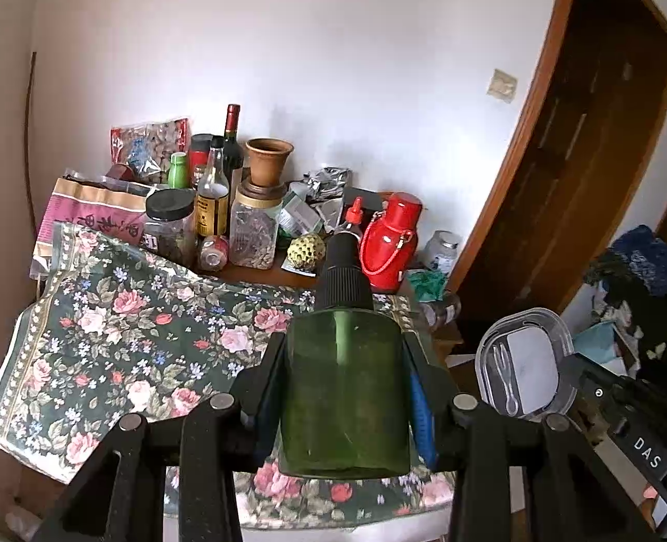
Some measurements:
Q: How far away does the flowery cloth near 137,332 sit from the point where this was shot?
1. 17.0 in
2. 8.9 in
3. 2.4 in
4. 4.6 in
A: 1. 17.0 in
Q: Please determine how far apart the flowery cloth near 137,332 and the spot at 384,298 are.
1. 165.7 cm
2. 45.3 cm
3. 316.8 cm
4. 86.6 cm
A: 2. 45.3 cm
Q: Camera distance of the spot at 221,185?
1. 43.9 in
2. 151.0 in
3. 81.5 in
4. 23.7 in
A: 4. 23.7 in
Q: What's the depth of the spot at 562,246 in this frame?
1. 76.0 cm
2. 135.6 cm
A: 2. 135.6 cm
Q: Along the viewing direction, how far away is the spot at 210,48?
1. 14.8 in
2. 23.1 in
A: 2. 23.1 in
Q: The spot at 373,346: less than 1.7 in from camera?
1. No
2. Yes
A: 1. No
